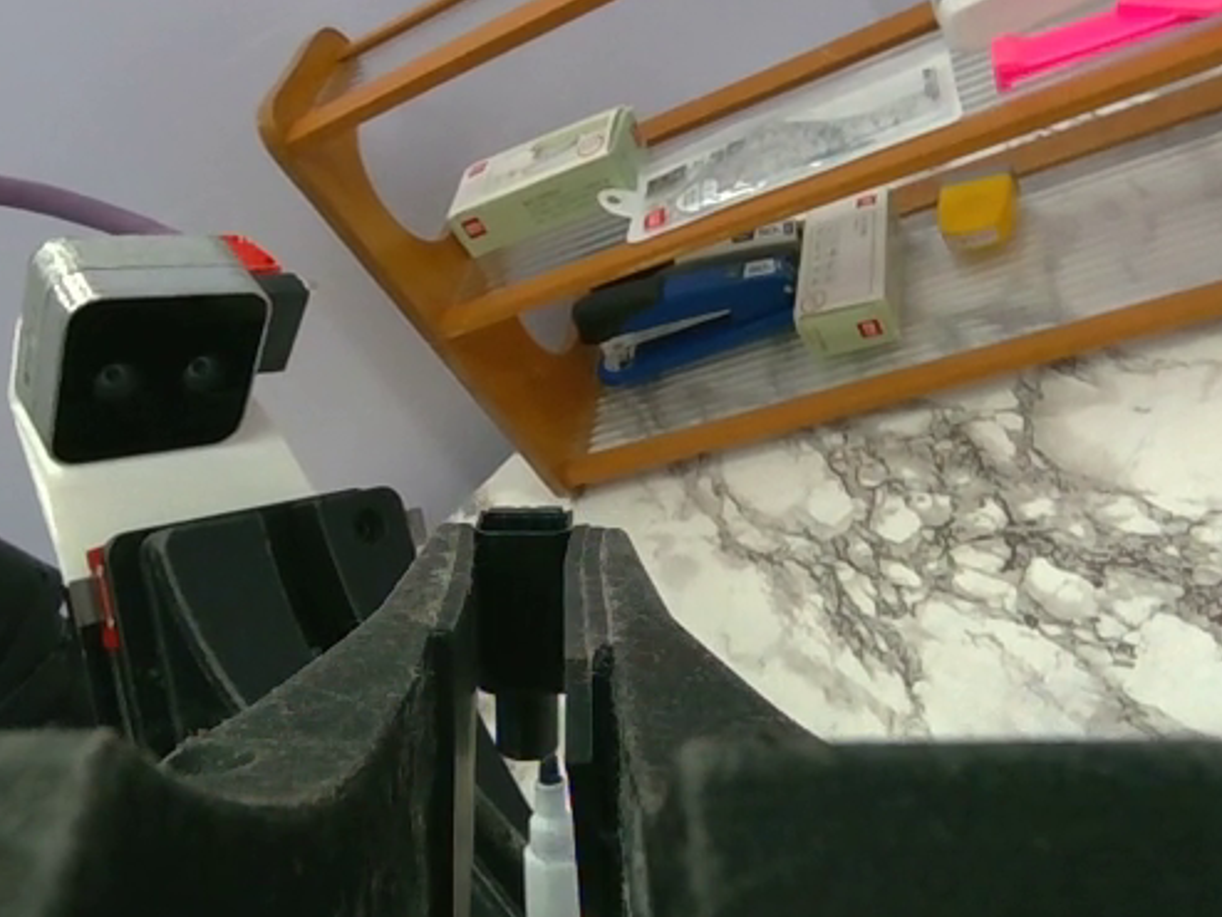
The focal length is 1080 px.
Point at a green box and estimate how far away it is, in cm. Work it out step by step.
Location: (526, 192)
Edge pixels: (450, 227), (641, 150)
Size in pixels = √((641 - 450)² + (227 - 150)²) = 206 px
Physical size ≈ 12.0 cm
Distance from the camera = focal length · physical size / size in pixels = 1080 · 12.0 / 206 = 62.9 cm
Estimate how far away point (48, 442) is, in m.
0.208
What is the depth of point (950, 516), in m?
0.538
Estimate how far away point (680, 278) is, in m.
0.696
